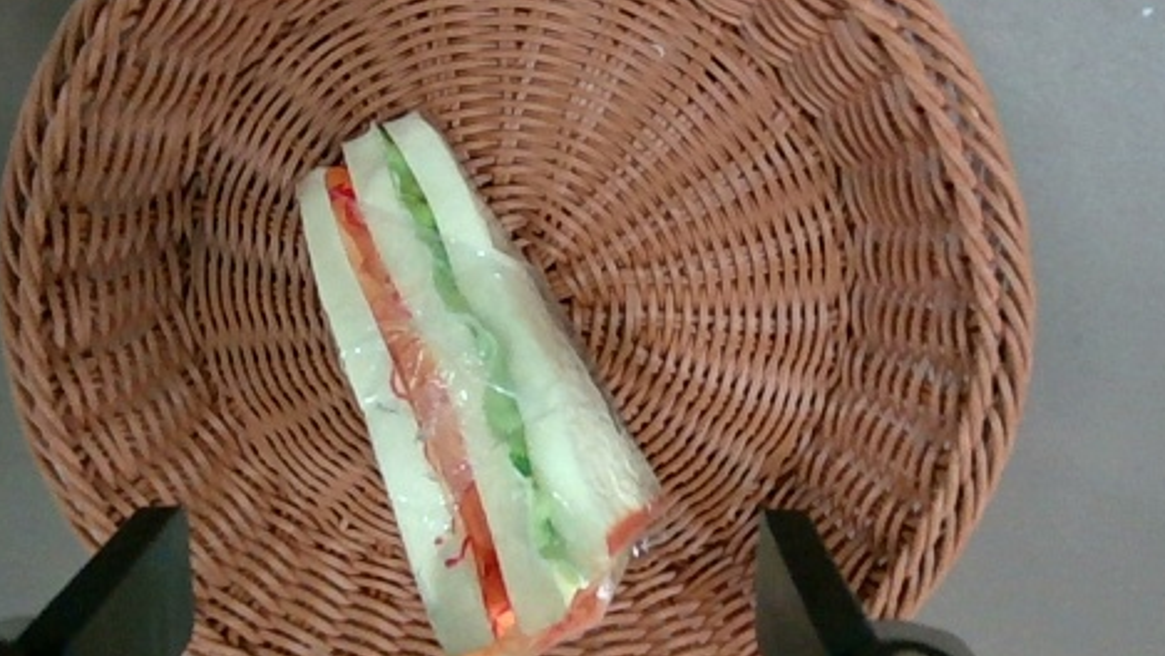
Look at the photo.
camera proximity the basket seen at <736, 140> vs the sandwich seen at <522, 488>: The sandwich.
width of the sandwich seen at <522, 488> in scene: 57 mm.
